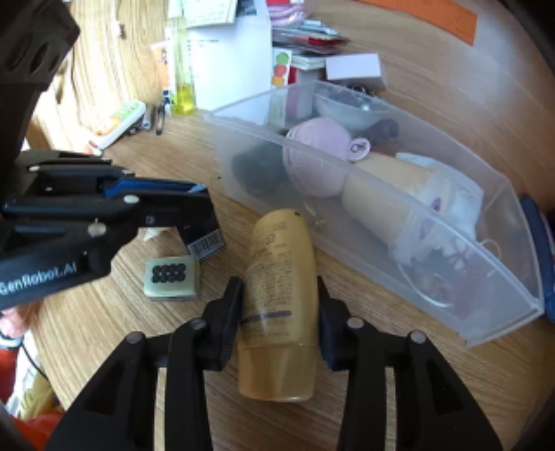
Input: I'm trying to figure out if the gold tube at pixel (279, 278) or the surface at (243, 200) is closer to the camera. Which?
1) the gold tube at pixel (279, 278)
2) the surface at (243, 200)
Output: 1
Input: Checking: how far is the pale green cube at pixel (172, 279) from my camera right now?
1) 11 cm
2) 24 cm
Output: 1
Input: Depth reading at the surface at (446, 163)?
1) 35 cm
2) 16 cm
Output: 2
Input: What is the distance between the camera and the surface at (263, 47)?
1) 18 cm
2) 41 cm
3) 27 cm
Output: 1
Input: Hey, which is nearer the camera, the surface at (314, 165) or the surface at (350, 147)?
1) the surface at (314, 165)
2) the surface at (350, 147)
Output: 1
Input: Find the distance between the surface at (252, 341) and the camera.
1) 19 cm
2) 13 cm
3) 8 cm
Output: 3
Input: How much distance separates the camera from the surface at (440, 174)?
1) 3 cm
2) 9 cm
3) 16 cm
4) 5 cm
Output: 2
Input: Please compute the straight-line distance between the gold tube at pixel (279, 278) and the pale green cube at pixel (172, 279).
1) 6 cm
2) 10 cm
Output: 1
